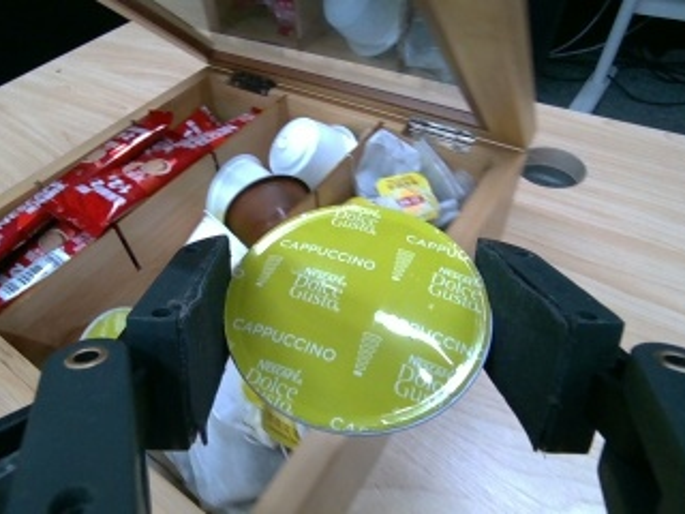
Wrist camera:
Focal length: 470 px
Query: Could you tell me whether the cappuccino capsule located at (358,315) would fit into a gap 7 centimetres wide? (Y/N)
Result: Y
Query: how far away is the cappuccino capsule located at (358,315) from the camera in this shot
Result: about 8.4 centimetres
